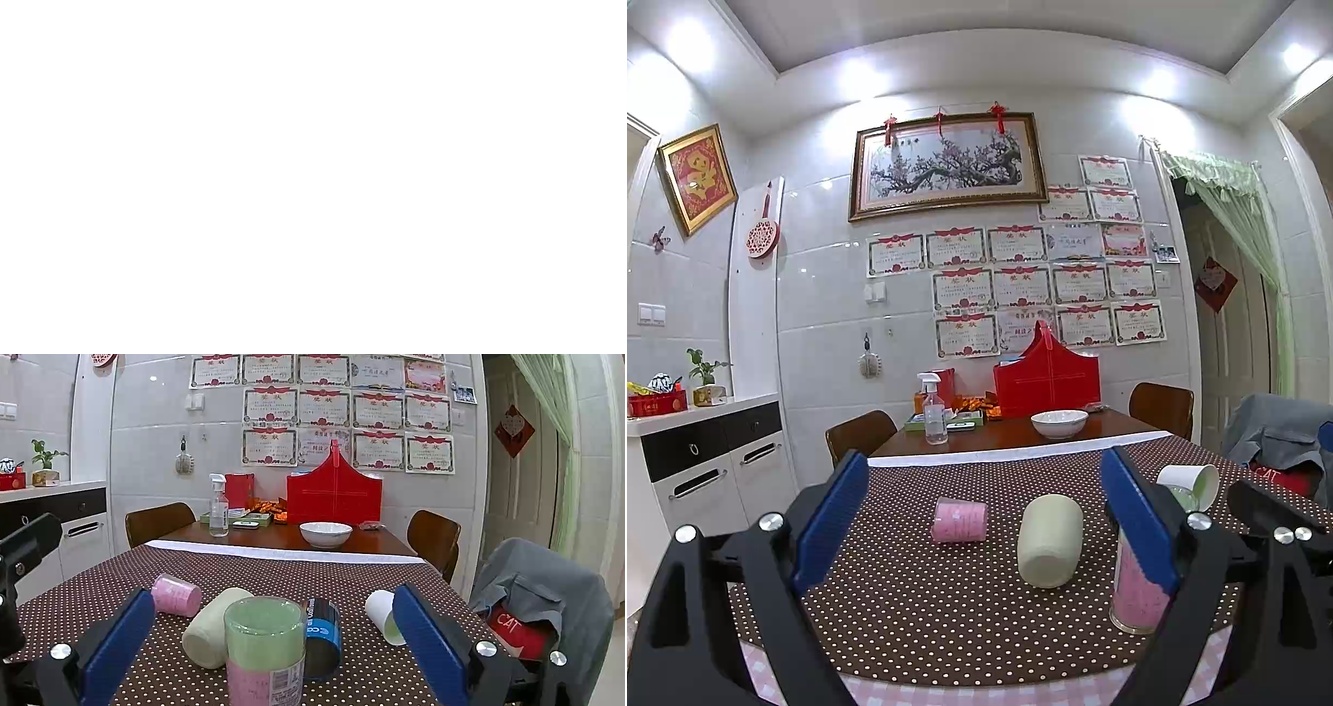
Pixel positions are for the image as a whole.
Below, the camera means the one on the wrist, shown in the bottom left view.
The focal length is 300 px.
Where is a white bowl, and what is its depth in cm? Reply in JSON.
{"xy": [326, 534], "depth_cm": 87.7}
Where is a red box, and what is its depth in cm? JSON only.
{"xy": [334, 494], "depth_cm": 125.9}
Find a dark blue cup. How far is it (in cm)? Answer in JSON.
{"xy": [322, 637], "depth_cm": 30.8}
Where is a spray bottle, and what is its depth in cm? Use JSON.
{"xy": [219, 506], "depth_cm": 103.8}
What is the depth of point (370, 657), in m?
0.356
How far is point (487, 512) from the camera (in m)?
2.120
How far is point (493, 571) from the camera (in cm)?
68.0
